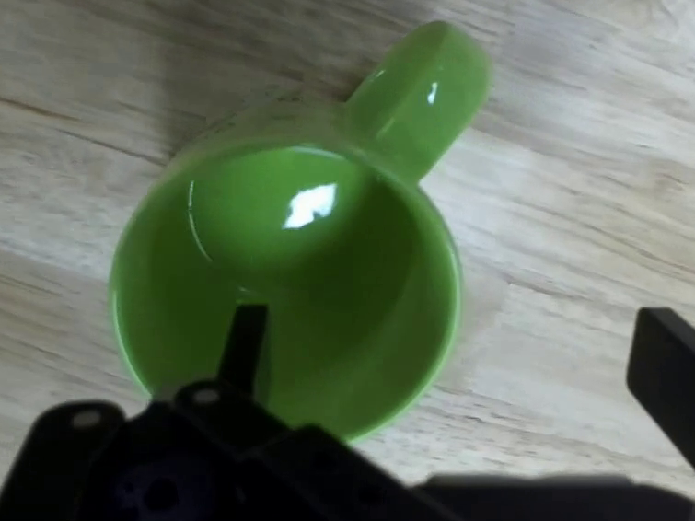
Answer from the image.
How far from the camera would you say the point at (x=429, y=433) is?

29.5 centimeters.

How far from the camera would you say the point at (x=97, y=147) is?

23.9 centimeters.

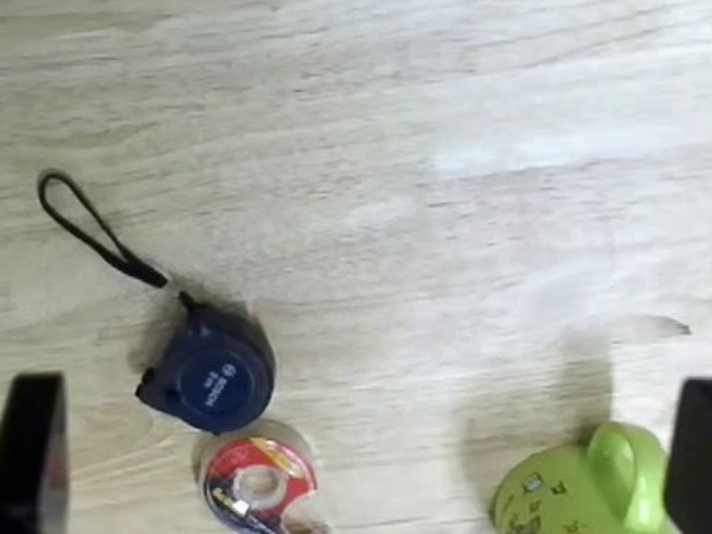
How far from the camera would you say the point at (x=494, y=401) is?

62.9 centimeters.

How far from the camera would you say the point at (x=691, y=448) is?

16.5 centimeters.

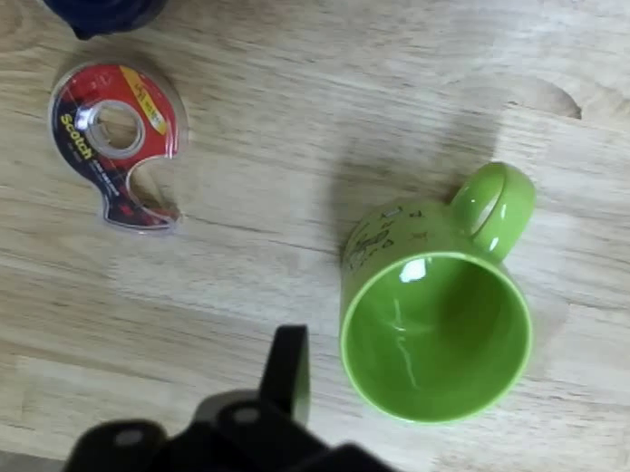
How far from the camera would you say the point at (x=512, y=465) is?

41.6 centimeters.

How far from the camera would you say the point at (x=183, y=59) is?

34.9 centimeters.

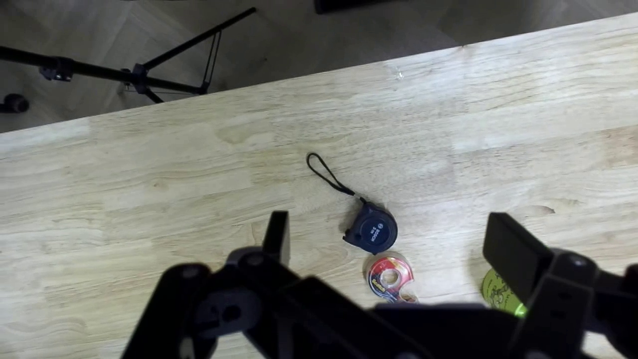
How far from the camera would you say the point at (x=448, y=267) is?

52.1 centimeters.

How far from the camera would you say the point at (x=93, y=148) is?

52.9 centimeters.

